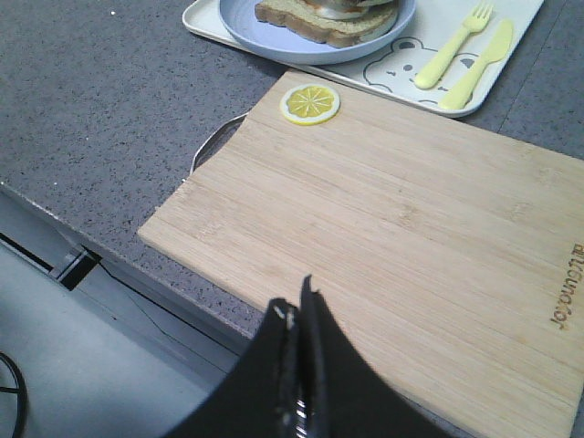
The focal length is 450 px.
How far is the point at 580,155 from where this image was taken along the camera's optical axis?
1.292ft

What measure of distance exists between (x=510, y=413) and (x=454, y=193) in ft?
0.54

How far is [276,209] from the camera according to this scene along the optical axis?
37.2 centimetres

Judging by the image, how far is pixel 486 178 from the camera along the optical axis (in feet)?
1.21

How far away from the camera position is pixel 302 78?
462 mm

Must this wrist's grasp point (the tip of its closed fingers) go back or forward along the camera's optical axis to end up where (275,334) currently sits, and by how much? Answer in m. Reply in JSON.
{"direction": "back", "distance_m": 0.025}

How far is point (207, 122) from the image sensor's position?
0.46m

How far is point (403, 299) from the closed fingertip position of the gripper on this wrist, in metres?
0.22

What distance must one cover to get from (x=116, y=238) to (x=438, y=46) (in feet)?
1.27

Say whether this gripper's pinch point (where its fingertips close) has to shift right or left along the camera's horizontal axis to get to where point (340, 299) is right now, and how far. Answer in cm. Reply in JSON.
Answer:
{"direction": "right", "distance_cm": 3.4}

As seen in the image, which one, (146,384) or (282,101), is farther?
(146,384)

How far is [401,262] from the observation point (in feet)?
1.09

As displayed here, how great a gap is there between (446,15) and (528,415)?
437 mm

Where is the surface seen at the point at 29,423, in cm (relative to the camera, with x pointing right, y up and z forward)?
(-63.0, -52.3, 109.8)

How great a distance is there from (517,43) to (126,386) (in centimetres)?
111.0

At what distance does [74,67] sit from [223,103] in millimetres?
199

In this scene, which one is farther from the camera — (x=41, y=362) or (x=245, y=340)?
(x=41, y=362)

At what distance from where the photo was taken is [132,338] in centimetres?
120.7

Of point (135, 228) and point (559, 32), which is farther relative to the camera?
point (559, 32)

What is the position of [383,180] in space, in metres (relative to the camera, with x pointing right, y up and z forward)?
(0.080, 0.024, 0.379)

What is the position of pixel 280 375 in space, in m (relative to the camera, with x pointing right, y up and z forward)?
(-0.001, -0.029, 0.078)

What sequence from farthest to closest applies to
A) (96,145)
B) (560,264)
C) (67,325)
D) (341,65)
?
(67,325) → (341,65) → (96,145) → (560,264)

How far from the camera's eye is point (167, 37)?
555 mm

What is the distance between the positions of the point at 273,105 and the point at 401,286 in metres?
0.22

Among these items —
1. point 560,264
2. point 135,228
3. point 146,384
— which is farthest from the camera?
point 146,384

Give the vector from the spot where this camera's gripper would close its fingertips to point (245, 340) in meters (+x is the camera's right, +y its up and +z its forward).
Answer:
(-0.036, -0.066, 0.218)

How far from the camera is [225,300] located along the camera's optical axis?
0.34 m
